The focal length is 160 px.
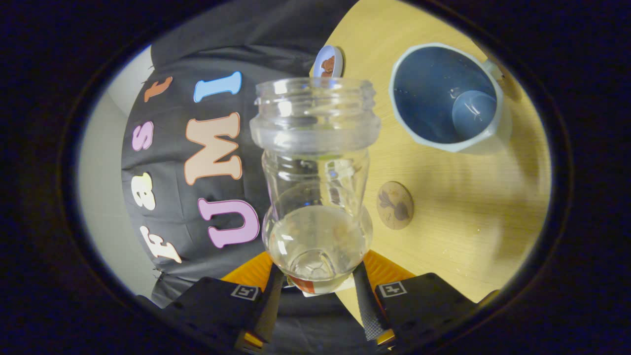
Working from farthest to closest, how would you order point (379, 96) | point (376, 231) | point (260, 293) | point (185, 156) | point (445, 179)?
point (185, 156)
point (376, 231)
point (379, 96)
point (445, 179)
point (260, 293)

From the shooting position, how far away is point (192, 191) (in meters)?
0.618

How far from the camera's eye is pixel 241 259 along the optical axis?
702mm

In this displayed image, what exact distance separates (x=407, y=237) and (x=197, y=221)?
2.893 feet

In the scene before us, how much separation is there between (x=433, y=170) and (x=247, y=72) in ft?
3.168

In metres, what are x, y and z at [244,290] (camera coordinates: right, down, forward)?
(-0.041, 0.066, 0.061)

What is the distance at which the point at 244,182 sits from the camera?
68.7cm

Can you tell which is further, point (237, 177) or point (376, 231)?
point (237, 177)

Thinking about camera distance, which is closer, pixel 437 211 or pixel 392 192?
pixel 437 211

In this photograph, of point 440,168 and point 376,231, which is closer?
point 440,168

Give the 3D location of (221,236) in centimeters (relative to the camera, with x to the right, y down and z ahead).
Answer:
(-50.1, 30.7, 67.2)

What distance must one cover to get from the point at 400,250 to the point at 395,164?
0.555 ft

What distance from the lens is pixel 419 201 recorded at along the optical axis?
200 mm

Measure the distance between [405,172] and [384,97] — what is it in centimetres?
15.3

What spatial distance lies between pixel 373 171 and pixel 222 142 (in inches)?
26.91

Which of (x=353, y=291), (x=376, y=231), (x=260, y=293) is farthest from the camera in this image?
(x=353, y=291)

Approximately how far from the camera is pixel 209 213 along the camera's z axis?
0.650 meters

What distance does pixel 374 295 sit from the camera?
0.062 metres

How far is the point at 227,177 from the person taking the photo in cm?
66.3

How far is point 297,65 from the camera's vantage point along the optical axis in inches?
25.90

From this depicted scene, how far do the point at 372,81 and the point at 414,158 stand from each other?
0.629 feet

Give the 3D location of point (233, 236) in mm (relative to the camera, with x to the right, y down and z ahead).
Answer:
(-432, 306, 689)

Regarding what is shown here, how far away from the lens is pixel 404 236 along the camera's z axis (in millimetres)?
226
